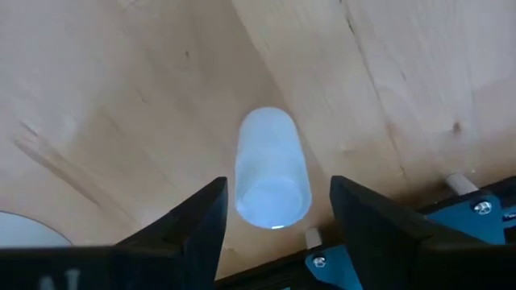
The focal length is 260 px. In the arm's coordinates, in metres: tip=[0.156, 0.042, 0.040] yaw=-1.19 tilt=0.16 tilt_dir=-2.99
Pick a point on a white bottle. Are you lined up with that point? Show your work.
White bottle: pixel (272, 201)
Spot straight below the gripper: (283, 186)
Gap right in the image ~ -0.004 m
Gap up in the image ~ -0.004 m
Image right, in the arm's axes = (cos(yaw), sin(yaw)) = (cos(-1.19), sin(-1.19)) = (0.372, -0.928)
Image up, in the arm's axes = (-sin(yaw), cos(yaw)) = (0.928, 0.372)
Move = gap right * image right + gap up * image up = -0.004 * (0.372, -0.928) + (-0.004) * (0.928, 0.372) = (-0.005, 0.002) m
Goal = tip + move = (0.156, 0.042) + (-0.005, 0.002) = (0.151, 0.044) m
Distance to move = sqrt((-0.005)**2 + 0.002**2) = 0.005 m
Lined up (within 0.02 m)? 0.005 < 0.02, so yes
